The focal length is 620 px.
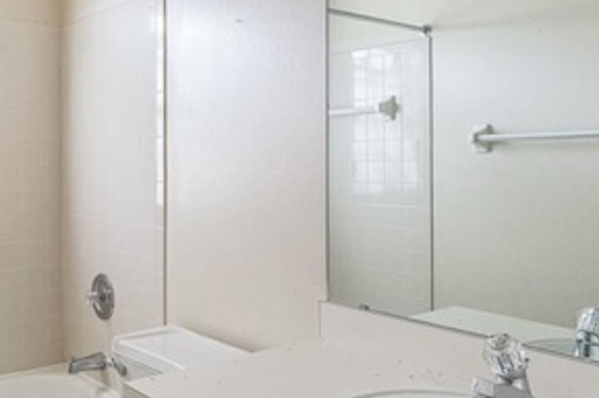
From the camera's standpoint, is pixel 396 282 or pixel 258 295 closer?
pixel 396 282

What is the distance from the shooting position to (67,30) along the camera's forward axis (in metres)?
2.69

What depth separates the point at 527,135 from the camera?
129 centimetres

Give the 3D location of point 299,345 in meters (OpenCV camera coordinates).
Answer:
(-0.01, 0.34, 1.50)

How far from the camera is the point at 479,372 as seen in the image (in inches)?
50.6

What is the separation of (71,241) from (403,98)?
1.82 metres

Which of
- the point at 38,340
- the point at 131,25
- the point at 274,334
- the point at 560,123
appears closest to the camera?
the point at 560,123

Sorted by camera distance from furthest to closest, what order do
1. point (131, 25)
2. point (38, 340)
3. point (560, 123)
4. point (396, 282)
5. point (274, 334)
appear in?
1. point (38, 340)
2. point (131, 25)
3. point (274, 334)
4. point (396, 282)
5. point (560, 123)

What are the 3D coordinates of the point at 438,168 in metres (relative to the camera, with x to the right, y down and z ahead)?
(0.30, -0.07, 1.44)

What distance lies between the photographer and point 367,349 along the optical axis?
1.49m

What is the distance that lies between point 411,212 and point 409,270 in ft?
0.44

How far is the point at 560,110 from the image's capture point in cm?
124

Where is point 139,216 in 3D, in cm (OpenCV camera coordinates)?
(-61, 7, 229)

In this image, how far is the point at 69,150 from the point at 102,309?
2.45 ft

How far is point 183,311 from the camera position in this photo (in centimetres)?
209

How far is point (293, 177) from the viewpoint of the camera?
1.69m

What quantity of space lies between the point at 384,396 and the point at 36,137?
2.10 m

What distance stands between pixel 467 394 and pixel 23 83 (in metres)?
2.26

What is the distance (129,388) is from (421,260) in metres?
0.70

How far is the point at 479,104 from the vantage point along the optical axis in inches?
53.4

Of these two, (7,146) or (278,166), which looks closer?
(278,166)

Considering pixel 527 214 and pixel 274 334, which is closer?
pixel 527 214

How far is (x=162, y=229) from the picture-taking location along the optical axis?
85.6 inches
